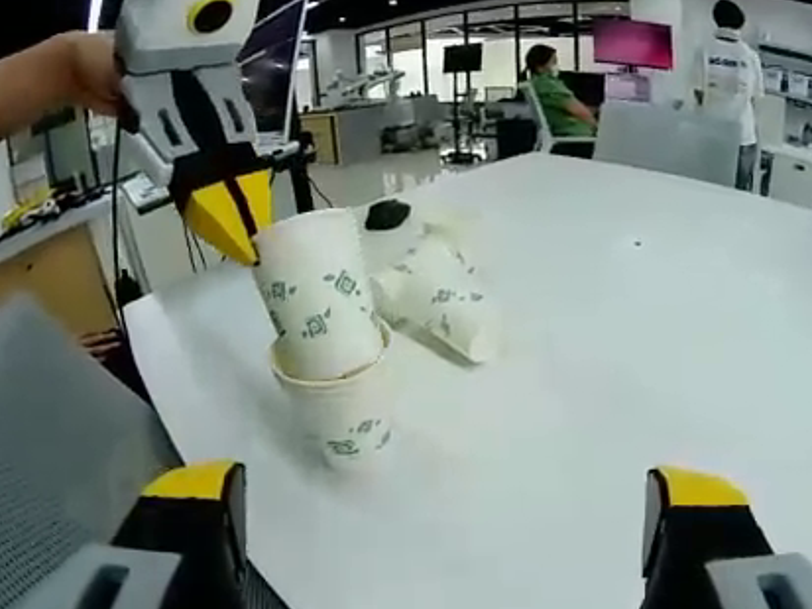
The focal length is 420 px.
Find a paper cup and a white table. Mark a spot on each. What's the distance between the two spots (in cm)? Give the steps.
Paper cup: at (319, 293), depth ≈ 20.0 cm
White table: at (696, 356), depth ≈ 32.9 cm
Difference across the image ≈ 30.8 cm
Depth difference = 32.9 − 20.0 = 12.9 cm
Straight-line distance = √(difference across the image² + depth difference²) = √(30.8² + 12.9²) = 33.4 cm
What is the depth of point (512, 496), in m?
0.226
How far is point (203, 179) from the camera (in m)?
0.185
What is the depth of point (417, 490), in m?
0.235
